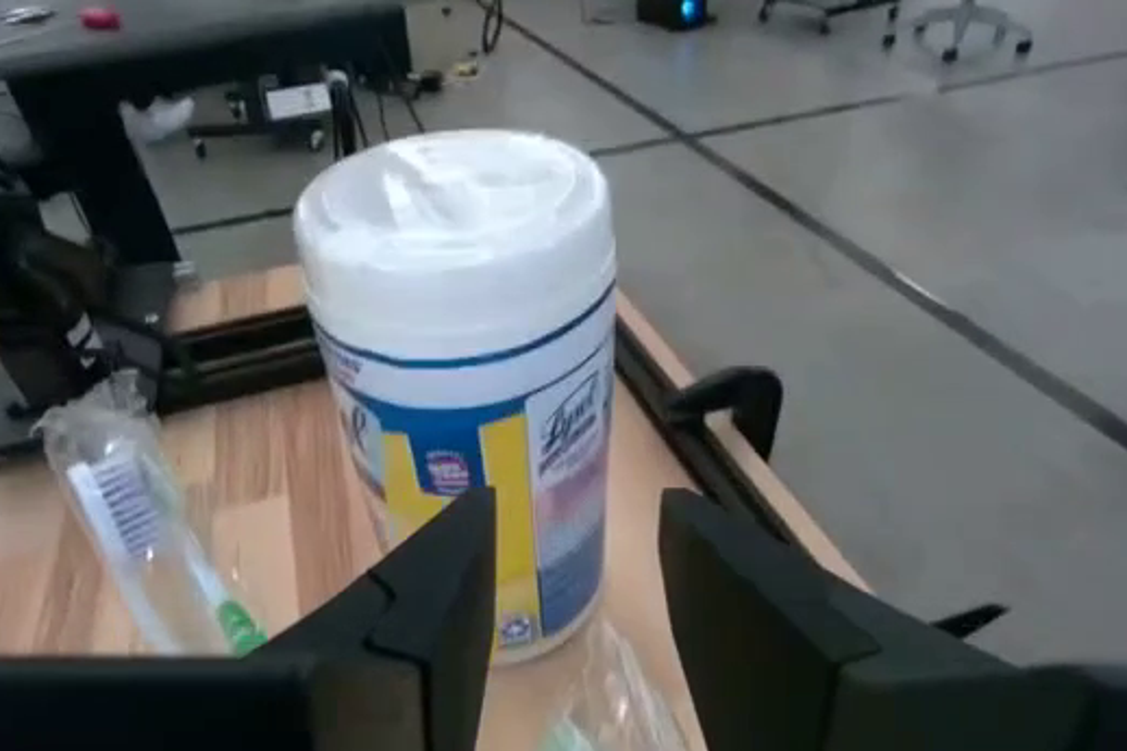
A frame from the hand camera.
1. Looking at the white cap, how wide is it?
3.8in.
